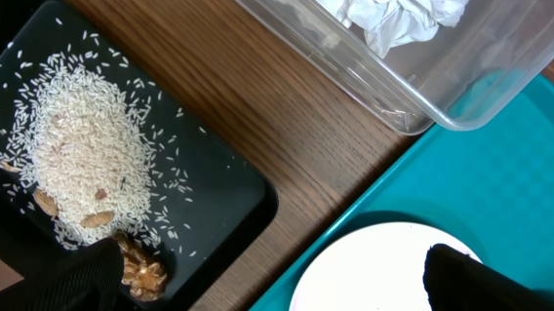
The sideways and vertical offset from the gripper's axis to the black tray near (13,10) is 21 centimetres left and 6 centimetres up.
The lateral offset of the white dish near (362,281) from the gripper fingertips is 8 centimetres right.
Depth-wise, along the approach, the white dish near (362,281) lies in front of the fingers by 14 centimetres.
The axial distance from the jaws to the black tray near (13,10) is 20 centimetres.
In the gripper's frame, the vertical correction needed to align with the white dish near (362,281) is 17 centimetres down.
